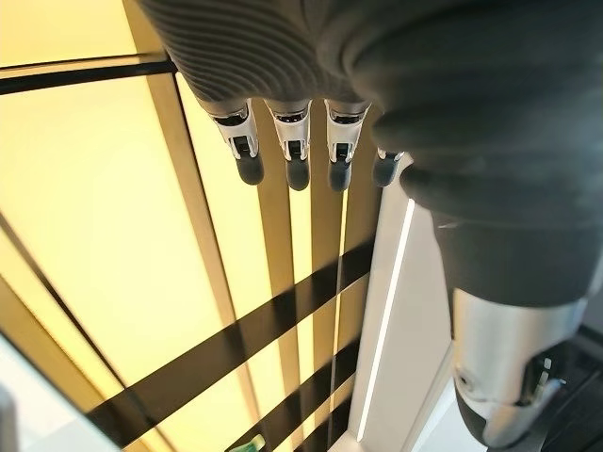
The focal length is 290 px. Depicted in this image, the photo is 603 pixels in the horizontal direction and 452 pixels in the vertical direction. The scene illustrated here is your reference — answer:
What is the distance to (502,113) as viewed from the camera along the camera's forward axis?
5.3 centimetres

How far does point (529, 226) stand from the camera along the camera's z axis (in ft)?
0.20

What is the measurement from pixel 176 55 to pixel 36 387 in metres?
0.50

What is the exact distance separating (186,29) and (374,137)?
5.3 cm

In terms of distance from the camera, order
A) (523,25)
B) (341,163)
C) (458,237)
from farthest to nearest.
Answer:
1. (341,163)
2. (458,237)
3. (523,25)

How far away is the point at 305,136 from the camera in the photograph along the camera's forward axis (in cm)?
15.0

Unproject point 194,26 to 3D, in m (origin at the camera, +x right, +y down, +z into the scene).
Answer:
(-0.027, -0.052, 0.071)

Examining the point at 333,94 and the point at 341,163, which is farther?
the point at 341,163

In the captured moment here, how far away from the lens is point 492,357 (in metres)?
0.08

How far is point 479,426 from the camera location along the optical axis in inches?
4.09

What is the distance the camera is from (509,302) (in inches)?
2.84

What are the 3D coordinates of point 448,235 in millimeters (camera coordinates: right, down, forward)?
(35, -2, 73)

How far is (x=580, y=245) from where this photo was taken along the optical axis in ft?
0.20

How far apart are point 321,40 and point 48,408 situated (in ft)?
1.85

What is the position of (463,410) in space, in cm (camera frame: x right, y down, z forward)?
(5.6, 6.0, 10.6)

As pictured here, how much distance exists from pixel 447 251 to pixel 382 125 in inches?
1.42

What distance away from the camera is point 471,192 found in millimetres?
63

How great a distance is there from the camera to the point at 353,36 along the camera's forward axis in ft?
0.19

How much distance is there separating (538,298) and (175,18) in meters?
0.11

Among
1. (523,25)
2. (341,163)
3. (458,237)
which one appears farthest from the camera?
(341,163)

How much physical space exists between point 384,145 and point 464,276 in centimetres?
3.9

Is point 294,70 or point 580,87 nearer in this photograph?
point 580,87
